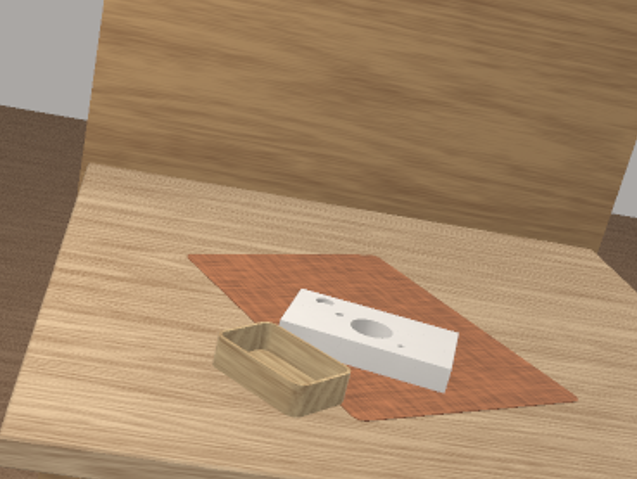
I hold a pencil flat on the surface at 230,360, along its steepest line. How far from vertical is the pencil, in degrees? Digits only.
0

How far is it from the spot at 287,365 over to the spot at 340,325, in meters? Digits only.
0.088

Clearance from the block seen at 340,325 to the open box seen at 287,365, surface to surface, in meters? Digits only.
0.026

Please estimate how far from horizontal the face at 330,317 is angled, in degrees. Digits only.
1

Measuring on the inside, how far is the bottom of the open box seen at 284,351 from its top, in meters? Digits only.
0.029

